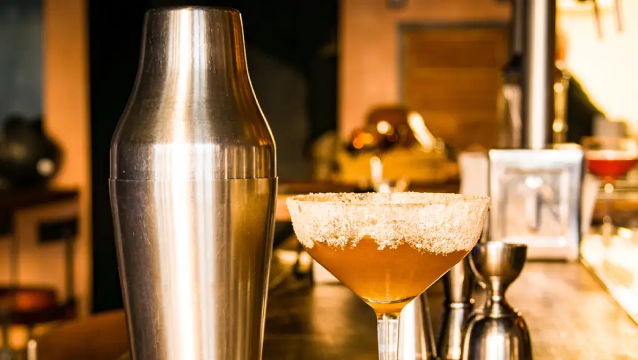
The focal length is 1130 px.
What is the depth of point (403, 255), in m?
0.612
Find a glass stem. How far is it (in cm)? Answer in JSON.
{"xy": [608, 210], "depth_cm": 158.8}
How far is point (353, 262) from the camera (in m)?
0.624
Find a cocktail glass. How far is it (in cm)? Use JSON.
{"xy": [388, 244], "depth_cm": 60.6}
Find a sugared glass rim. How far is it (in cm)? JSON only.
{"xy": [386, 200], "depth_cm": 69.4}
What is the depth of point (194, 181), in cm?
59.3
